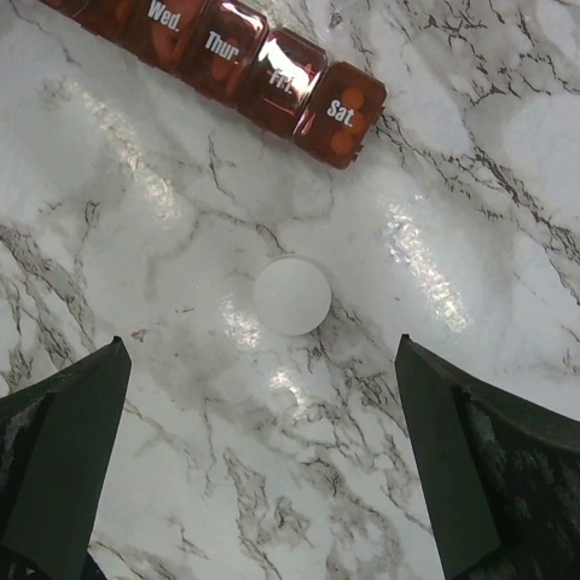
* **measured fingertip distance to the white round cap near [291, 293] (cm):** 8.7
